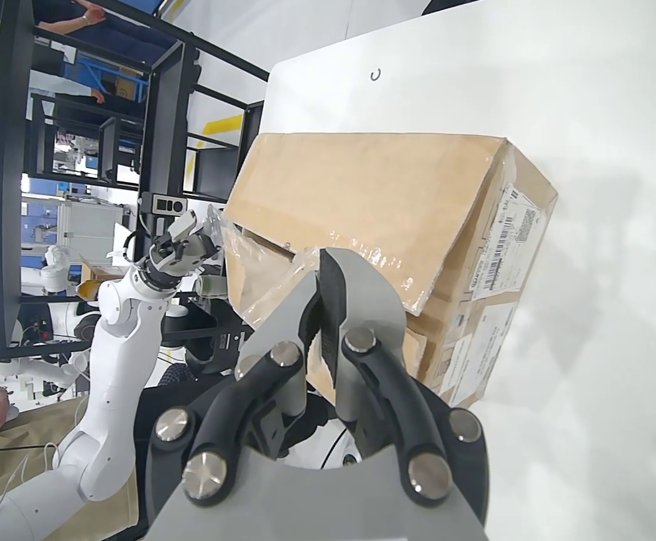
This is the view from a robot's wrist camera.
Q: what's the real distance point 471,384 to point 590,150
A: Around 9.8 inches.
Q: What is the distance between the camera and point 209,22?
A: 95.8 inches.
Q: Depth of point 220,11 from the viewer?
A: The camera is 89.9 inches from point 220,11.
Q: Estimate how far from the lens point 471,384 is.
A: 11.6 inches or so.
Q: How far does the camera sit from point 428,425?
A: It's 2.6 inches away.
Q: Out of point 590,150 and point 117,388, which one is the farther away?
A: I think point 117,388.
